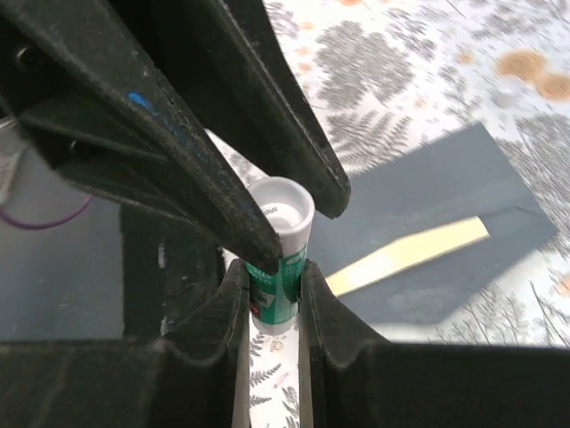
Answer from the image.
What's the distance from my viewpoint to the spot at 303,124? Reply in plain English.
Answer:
In this image, the depth of the spot at 303,124 is roughly 4.0 inches.
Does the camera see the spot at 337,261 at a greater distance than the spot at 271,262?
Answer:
yes
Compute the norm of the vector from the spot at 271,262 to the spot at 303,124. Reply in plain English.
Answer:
distance from the spot at 271,262 to the spot at 303,124 is roughly 1.4 inches
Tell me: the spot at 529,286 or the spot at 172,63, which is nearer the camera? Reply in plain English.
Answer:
Of the spot at 529,286 and the spot at 172,63, nearest the camera position is the spot at 172,63.
